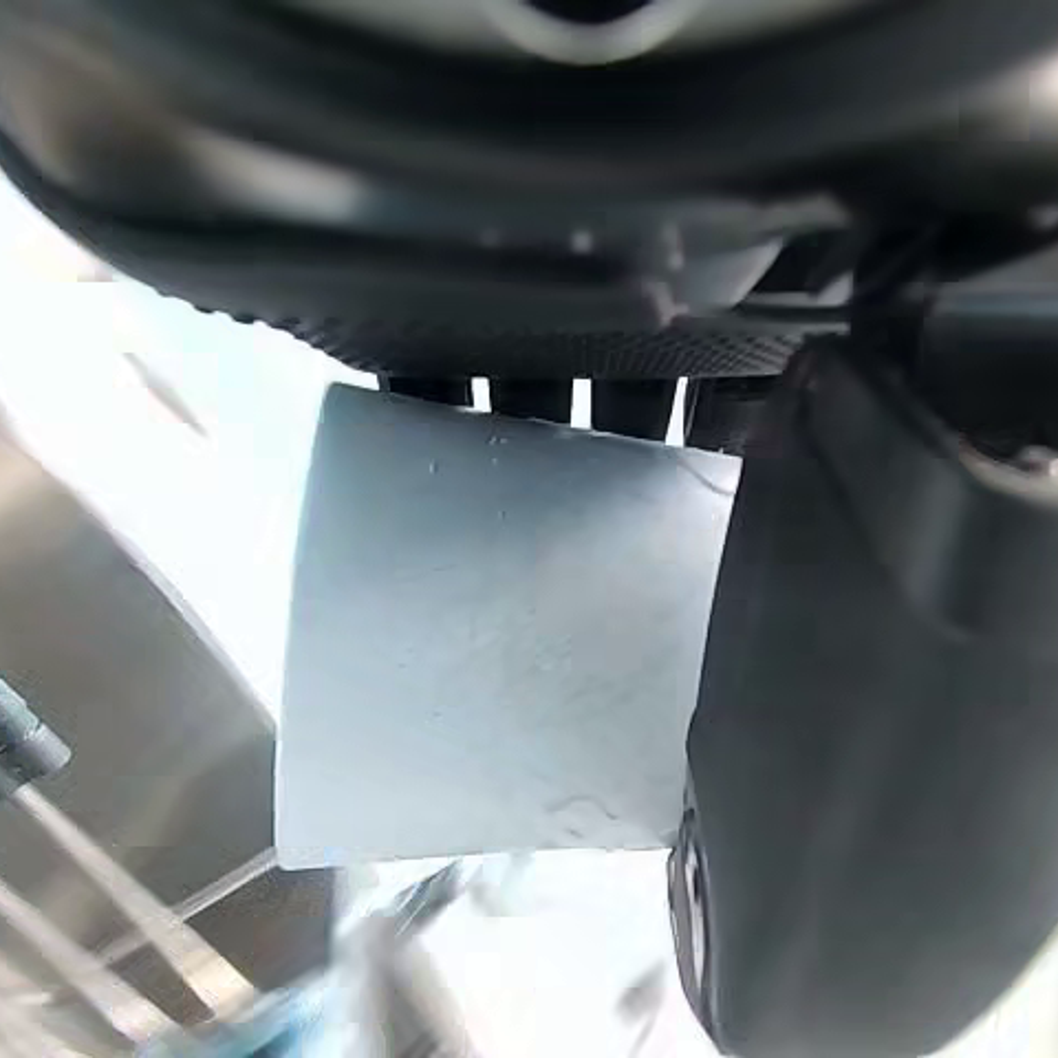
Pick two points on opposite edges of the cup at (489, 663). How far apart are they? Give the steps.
True size ≈ 5.8 cm
Edges: (456, 853), (532, 421)
Size in the image = sqrt((532 - 456)^2 + (853 - 421)^2) = 439 px
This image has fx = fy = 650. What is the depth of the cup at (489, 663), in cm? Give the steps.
Depth = focal length * true size / size in the image = 650 * 5.8 / 439 = 8.6 cm
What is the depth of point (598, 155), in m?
0.043
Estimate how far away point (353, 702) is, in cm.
8.1
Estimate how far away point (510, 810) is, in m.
0.084
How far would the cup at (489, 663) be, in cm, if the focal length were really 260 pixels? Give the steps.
Depth = focal length * true size / size in the image = 260 * 5.8 / 439 = 3.4 cm
